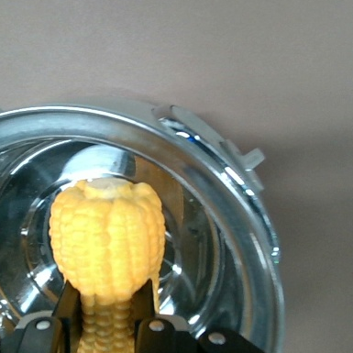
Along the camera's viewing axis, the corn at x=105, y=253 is 0.14m out.
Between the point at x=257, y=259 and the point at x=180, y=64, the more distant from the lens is the point at x=180, y=64.
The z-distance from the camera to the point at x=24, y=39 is 0.29m.
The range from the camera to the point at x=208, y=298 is 0.27m.
